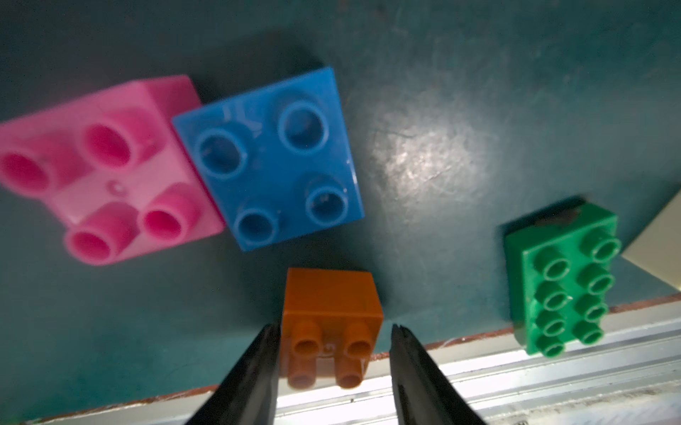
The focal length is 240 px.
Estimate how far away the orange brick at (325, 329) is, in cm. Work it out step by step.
True span: about 3.1 cm
Opposite edges: (281, 327), (379, 333)
Span in pixels = sqrt((379 - 281)^2 + (333 - 327)^2) = 98 px
Distance = focal length * true span / span in pixels = 240 * 3.1 / 98 = 7.6 cm
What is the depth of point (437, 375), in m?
0.07
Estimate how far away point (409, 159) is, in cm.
6.9
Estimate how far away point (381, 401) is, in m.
0.13
